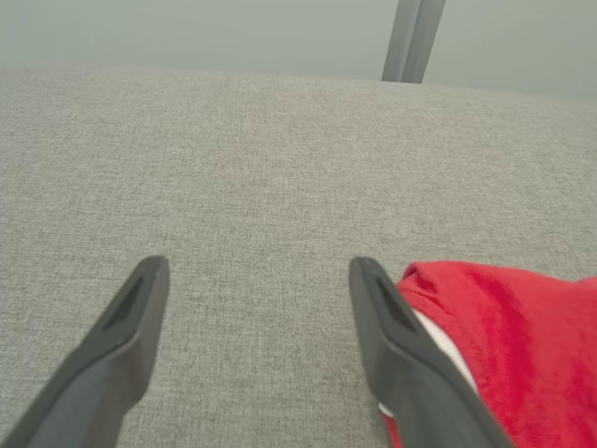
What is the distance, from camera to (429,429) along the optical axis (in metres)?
0.069

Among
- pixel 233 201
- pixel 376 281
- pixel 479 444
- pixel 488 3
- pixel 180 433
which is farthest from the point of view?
pixel 488 3

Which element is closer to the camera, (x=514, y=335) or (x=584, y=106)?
(x=514, y=335)

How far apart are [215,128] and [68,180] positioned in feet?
0.351

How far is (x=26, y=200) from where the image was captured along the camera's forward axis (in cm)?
23.2

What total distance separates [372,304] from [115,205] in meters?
0.186

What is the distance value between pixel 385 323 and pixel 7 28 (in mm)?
840

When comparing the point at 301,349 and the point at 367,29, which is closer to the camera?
the point at 301,349

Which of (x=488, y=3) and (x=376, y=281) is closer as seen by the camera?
(x=376, y=281)

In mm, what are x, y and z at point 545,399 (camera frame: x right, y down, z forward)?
(79, 57, 150)

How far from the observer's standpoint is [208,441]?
151mm

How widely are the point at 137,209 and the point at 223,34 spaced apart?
55.1 centimetres

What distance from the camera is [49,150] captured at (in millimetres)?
272

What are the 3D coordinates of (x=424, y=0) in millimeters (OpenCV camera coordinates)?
(185, -332, 700)

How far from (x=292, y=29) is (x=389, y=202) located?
0.532 metres

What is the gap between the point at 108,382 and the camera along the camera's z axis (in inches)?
2.76

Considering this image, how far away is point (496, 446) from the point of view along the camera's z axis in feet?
0.209

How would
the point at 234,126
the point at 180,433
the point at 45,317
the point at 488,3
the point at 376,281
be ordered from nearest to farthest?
the point at 376,281
the point at 180,433
the point at 45,317
the point at 234,126
the point at 488,3

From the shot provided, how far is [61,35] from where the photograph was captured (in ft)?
2.271

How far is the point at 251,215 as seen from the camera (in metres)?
0.239

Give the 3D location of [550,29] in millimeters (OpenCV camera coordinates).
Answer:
(382, -298, 733)

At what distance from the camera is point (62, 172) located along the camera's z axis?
25.5 cm

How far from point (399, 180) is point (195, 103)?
170 mm
